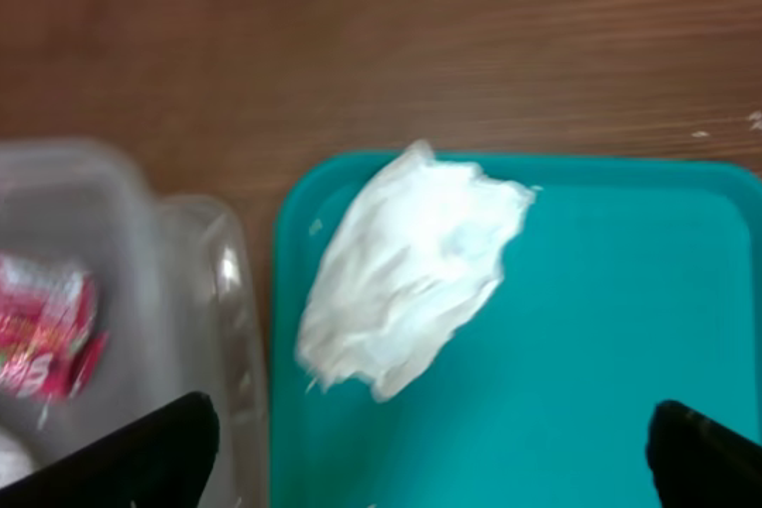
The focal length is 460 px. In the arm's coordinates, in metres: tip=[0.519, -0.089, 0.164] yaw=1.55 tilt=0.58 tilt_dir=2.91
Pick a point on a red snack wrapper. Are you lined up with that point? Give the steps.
Red snack wrapper: at (43, 350)
Spot straight below the gripper: (396, 353)
Error right in the image ≈ -0.170 m
Error up in the image ≈ -0.001 m
Image right, in the arm's axes = (cos(yaw), sin(yaw)) = (cos(1.55), sin(1.55)) = (0.021, 1.000)
Image up, in the arm's axes = (-sin(yaw), cos(yaw)) = (-1.000, 0.021)
Move = error right · image right + error up · image up = -0.170 · (0.021, 1.000) + (-0.001) · (-1.000, 0.021) = (-0.003, -0.170) m
New position = tip + move = (0.519, -0.089) + (-0.003, -0.170) = (0.516, -0.259) m
Distance to move = √((-0.003)² + (-0.170)²) = 0.170 m
Lined up (within 0.02 m)? 0.170 ≥ 0.02, so no
